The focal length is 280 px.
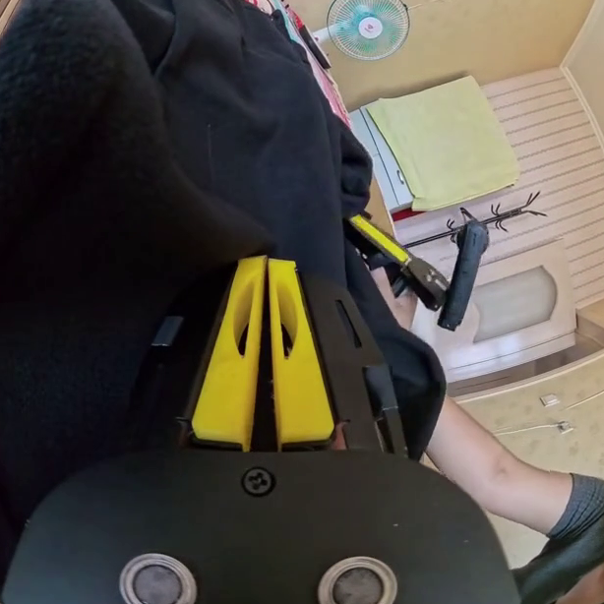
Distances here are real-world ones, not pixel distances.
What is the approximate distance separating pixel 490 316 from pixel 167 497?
263.5cm

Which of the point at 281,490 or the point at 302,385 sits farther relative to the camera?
the point at 302,385

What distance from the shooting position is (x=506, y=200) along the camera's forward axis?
1.766 metres

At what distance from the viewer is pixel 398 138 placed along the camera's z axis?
1683 millimetres

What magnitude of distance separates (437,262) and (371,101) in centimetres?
135.4

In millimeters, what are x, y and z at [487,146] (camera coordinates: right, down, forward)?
(1379, -1056, 1553)

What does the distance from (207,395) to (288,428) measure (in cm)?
2.3

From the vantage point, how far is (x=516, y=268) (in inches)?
75.09

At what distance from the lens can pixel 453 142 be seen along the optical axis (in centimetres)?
161.3

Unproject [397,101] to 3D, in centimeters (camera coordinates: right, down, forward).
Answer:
(74.1, -141.0, 161.7)

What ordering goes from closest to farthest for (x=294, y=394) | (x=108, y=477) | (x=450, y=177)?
1. (x=108, y=477)
2. (x=294, y=394)
3. (x=450, y=177)

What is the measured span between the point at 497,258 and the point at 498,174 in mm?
678

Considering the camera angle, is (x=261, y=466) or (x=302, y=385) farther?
(x=302, y=385)

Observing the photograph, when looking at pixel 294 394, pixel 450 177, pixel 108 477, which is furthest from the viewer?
pixel 450 177

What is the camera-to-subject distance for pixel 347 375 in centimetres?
7.9

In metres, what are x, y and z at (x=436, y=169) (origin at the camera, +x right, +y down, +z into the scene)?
(0.975, -0.897, 1.701)

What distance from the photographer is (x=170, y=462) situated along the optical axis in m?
0.050

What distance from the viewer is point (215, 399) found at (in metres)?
0.070

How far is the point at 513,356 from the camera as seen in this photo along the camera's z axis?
2.058m

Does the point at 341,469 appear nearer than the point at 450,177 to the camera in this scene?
Yes

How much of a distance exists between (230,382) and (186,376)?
13 millimetres

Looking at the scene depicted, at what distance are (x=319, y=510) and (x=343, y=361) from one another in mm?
43

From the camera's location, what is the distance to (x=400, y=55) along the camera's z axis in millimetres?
1225
